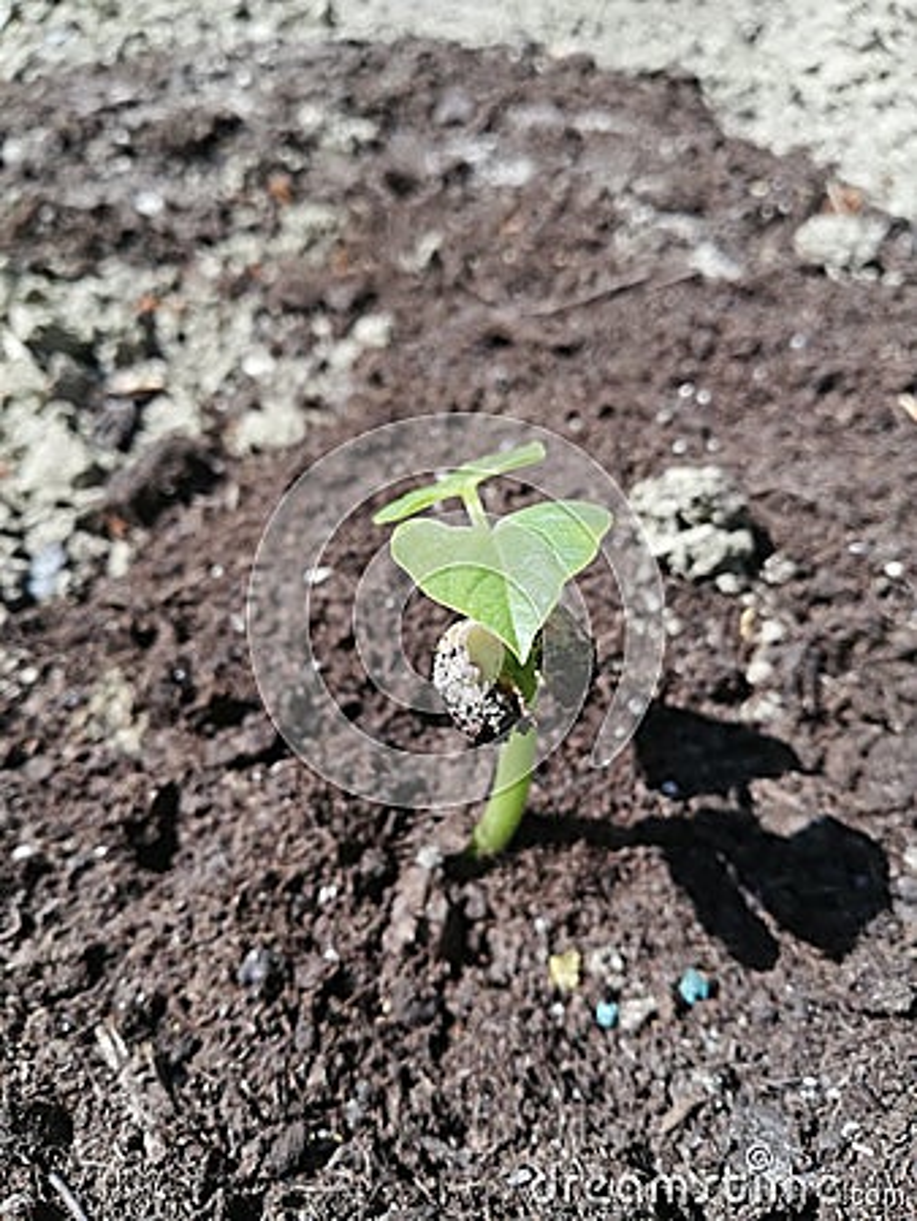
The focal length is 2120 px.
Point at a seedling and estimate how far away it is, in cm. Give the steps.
Pixel: (492, 611)
Edges: (492, 454), (503, 845)
Span in the image = √((503 − 492)² + (845 − 454)²) = 391 px
Actual span ≈ 9.5 cm
Depth = focal length × actual span / span in the image = 2120 × 9.5 / 391 = 51.5 cm
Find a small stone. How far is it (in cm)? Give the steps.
Pixel: (839, 242)
Edges: (793, 245), (885, 234)
Span in the image = √((885 − 793)² + (245 − 234)²) = 93 px
Actual span ≈ 3.4 cm
Depth = focal length × actual span / span in the image = 2120 × 3.4 / 93 = 77.5 cm
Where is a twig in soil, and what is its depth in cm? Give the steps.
Pixel: (584, 297)
Edges: (476, 299), (695, 275)
Span in the image = √((695 − 476)² + (299 − 275)²) = 220 px
Actual span ≈ 8.0 cm
Depth = focal length × actual span / span in the image = 2120 × 8.0 / 220 = 77.1 cm
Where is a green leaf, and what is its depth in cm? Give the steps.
Pixel: (503, 565)
Edges: (411, 576), (598, 549)
Span in the image = √((598 − 411)² + (576 − 549)²) = 189 px
Actual span ≈ 4.5 cm
Depth = focal length × actual span / span in the image = 2120 × 4.5 / 189 = 50.5 cm
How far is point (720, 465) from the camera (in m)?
0.708
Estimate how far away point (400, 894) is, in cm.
62.4
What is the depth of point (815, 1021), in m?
0.602
